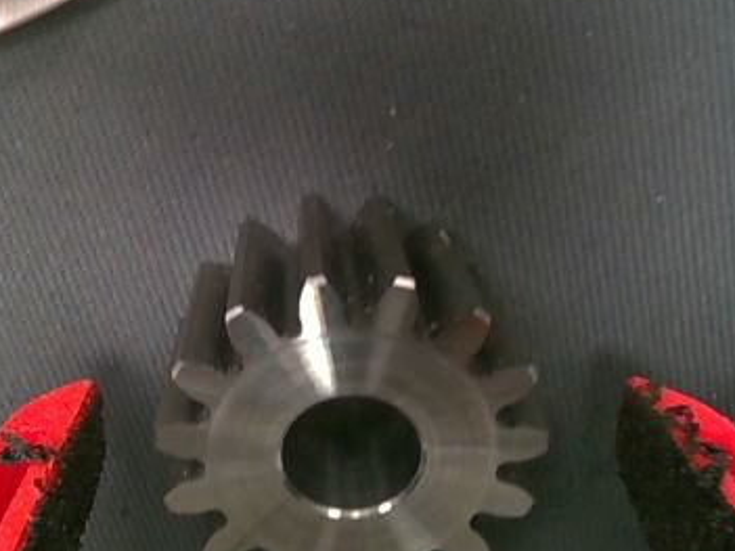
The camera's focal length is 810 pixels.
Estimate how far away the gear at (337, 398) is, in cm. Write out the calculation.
Real size ~ 4.1 cm
Opposite edges: (174, 356), (540, 452)
Apparent size = sqrt((540 - 174)**2 + (452 - 356)**2) = 378 px
Depth = focal length * real size / apparent size = 810 * 4.1 / 378 = 8.8 cm
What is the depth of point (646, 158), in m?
0.105
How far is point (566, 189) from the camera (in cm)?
10.6
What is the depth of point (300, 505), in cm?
8.7
